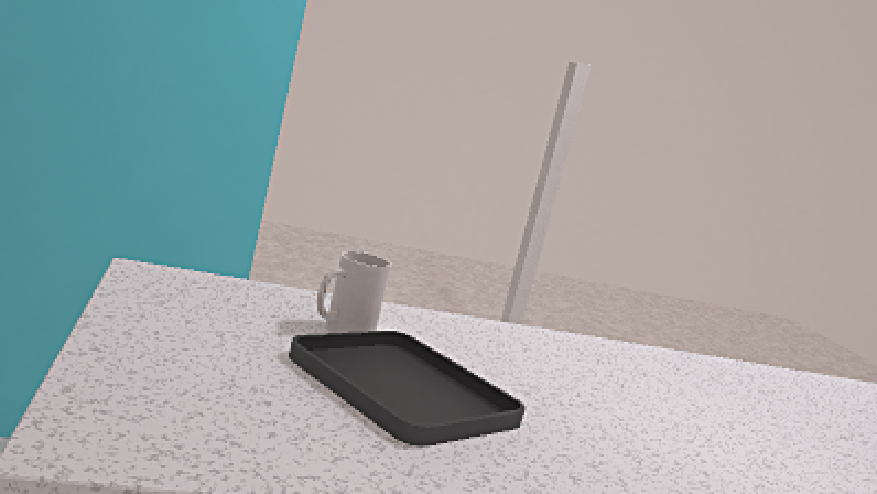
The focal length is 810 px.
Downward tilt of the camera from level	11 degrees
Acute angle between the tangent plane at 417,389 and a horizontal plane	0 degrees
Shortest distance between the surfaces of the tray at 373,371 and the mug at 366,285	2 cm
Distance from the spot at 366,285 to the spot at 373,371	13 cm
